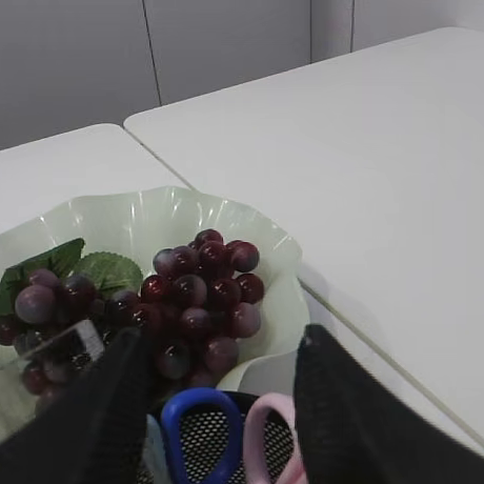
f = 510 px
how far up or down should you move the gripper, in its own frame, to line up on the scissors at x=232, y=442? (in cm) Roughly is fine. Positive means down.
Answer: 5
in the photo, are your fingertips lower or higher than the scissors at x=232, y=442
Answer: higher
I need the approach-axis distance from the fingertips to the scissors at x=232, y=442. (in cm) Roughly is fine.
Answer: 2
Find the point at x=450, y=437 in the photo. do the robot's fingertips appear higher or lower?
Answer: higher
